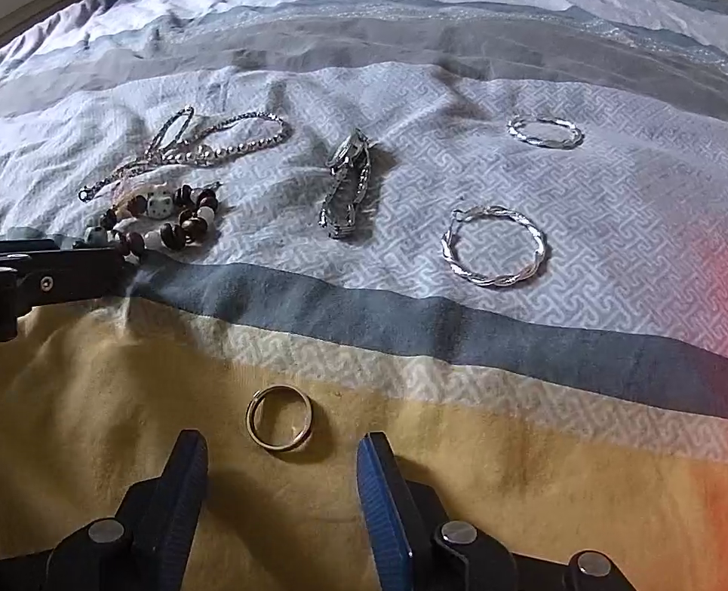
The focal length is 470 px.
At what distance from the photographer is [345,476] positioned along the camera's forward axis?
117mm

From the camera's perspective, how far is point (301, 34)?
0.35m

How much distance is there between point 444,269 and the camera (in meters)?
0.16

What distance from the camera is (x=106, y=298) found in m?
0.16

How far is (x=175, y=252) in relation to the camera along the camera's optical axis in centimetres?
17.8

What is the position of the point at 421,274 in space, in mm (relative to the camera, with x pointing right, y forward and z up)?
(20, 162, 8)

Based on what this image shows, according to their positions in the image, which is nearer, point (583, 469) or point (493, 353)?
point (583, 469)

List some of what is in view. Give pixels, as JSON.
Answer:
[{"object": "gold ring", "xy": [279, 417]}]

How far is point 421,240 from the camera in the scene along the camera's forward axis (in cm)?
17.4

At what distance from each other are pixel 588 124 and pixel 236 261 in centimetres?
19.4

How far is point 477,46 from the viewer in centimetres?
30.4

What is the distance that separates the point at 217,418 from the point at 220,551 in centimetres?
4.1

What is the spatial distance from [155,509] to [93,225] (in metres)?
0.17

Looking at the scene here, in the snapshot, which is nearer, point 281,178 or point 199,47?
point 281,178

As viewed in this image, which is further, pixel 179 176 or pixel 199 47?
pixel 199 47

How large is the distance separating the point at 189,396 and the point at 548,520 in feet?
0.36

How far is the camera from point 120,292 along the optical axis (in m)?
0.17

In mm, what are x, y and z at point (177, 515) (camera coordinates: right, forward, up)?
(-34, 76, -42)
